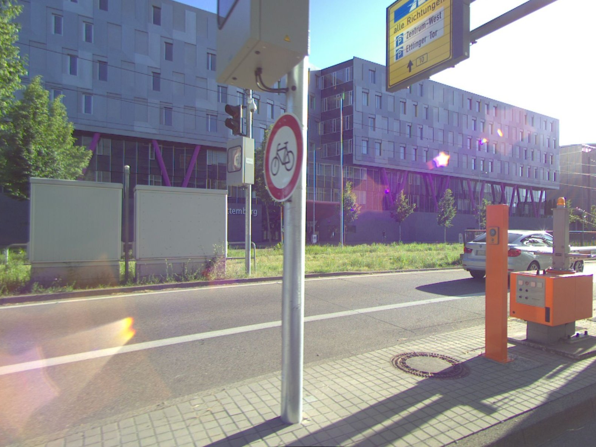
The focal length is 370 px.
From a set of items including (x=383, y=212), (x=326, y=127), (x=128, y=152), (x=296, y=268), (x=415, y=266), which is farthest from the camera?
(x=383, y=212)

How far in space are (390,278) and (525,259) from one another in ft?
12.3

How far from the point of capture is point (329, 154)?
240 cm

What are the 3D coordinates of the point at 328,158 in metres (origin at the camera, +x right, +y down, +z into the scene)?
(0.20, -0.40, 2.34)

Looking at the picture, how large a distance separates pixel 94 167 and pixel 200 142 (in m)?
11.9

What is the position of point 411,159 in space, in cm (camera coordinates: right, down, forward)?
(1976, -1061, 6293)

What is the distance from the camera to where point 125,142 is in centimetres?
4337

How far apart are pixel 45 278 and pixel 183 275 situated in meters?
2.70

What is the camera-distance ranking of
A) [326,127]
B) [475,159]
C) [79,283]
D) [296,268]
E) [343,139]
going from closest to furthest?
[326,127]
[343,139]
[79,283]
[296,268]
[475,159]

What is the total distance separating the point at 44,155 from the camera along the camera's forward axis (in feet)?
53.7

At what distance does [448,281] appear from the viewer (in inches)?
383

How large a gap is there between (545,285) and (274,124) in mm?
3586

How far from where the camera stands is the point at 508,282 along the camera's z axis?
175 inches

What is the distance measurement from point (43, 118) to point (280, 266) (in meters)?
13.8

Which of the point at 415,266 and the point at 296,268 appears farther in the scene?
the point at 415,266

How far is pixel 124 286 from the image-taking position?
781cm

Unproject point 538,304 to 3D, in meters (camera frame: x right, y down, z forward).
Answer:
(2.78, 0.90, 4.12)

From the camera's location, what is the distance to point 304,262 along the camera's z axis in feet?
41.8

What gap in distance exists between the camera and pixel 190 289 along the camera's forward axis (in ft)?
26.3

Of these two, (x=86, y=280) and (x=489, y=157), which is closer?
(x=86, y=280)

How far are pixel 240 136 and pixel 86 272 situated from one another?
4.85 m

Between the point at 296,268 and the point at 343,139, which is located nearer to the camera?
the point at 343,139

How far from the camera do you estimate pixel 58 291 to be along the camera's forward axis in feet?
23.6
